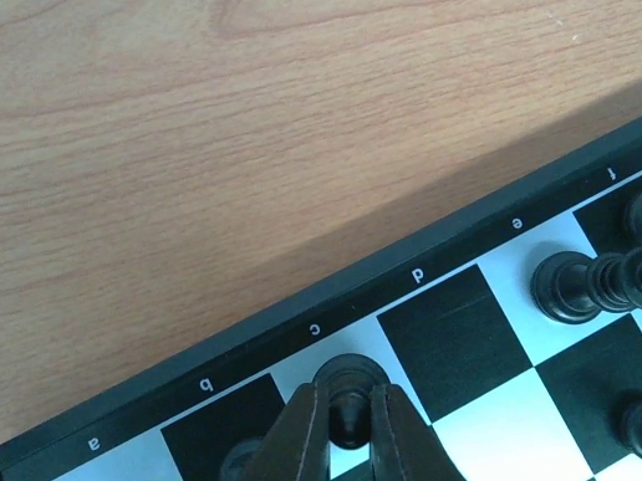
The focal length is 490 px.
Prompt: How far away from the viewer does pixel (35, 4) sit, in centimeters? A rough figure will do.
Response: The camera is 16 centimeters from pixel (35, 4).

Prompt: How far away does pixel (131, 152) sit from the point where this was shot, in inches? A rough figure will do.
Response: It's roughly 6 inches from the lens.

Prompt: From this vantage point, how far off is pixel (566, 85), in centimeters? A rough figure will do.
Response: I'd estimate 16 centimeters.

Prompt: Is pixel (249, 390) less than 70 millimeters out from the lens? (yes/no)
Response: No.

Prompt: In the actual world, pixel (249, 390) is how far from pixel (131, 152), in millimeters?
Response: About 83 millimeters apart.

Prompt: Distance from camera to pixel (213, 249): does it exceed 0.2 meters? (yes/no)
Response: No.

